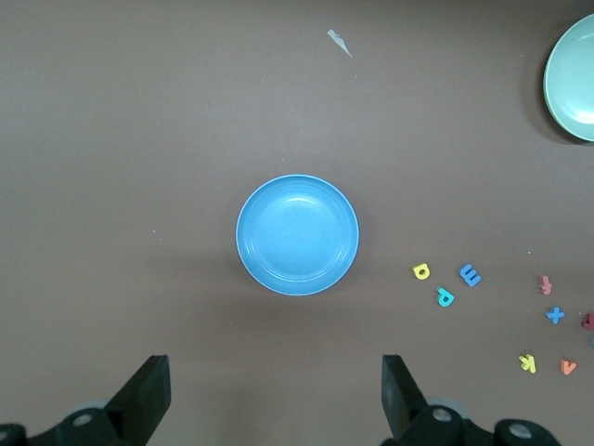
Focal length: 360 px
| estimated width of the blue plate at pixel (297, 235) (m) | 0.198 |
